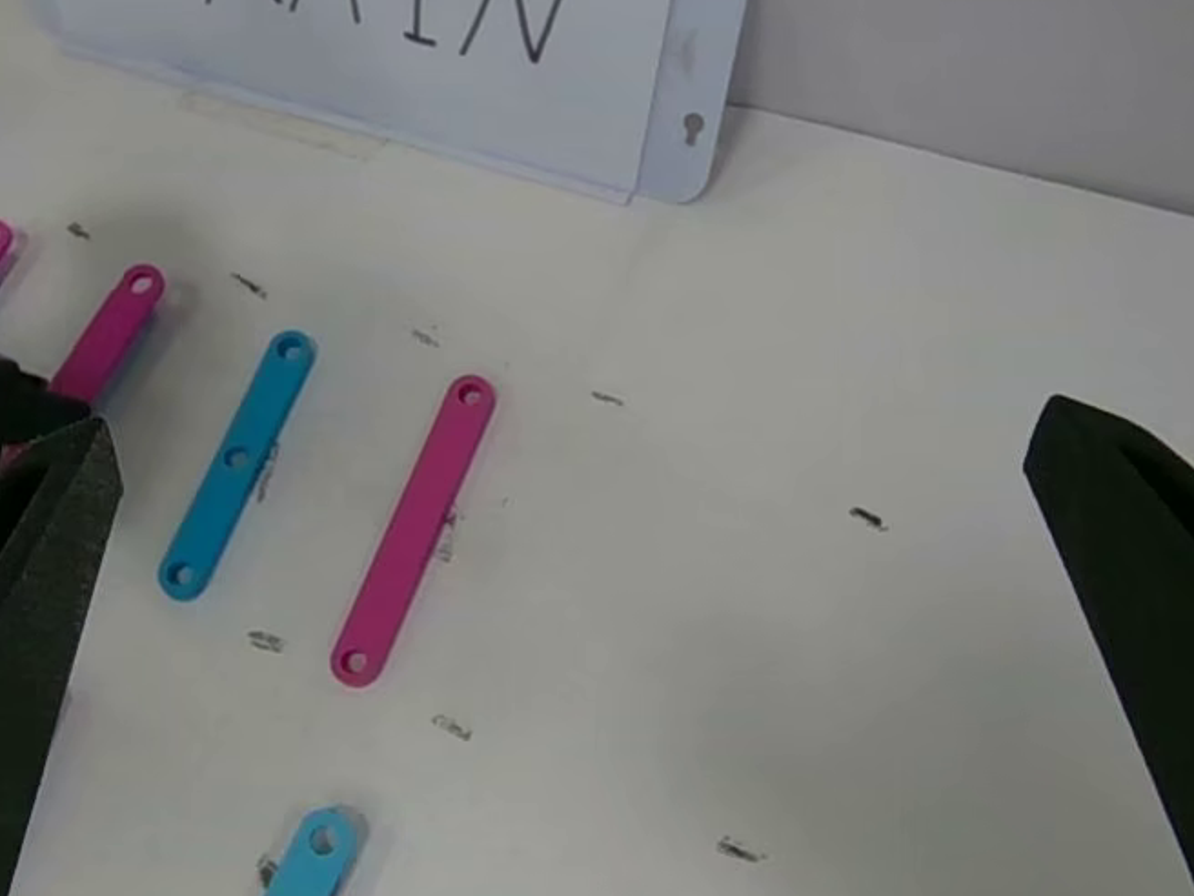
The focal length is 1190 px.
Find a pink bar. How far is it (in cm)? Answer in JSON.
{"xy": [395, 572], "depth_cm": 43.4}
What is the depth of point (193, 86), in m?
0.556
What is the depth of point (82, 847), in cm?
41.4
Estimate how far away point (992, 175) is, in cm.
47.8
